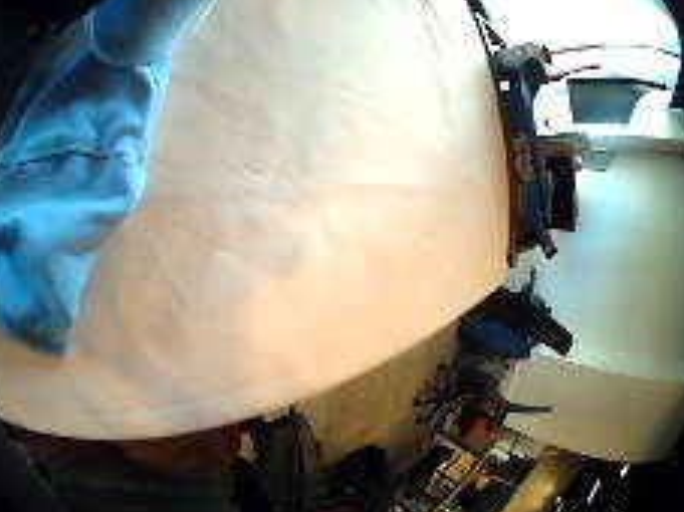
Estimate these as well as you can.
### Checking: how far is pixel [513, 176] from my camera right now? Roughly is fine.
Depth: 12 inches.

### Pixel [323, 308] — depth? Roughly is fine.
Close to 6 inches.

### Calculate the distance from pixel [323, 121] to pixel [215, 290]. Roughly is fine.
My estimate is 4 inches.

### Distance of pixel [215, 290] from the lens? Roughly is fine.
Approximately 4 inches.

### Nearer to camera: pixel [143, 362], or pixel [323, 121]?
Pixel [143, 362], I think.

### Next, the distance between pixel [173, 408] and pixel [323, 308]. Roughly is fine.
The distance is about 4 inches.

### Less than 3 inches from the camera: is that where pixel [302, 341] is?
nope

### What is the Euclidean distance between pixel [143, 362] and pixel [302, 341]? Roughly is fine.
It comes to 4 inches.

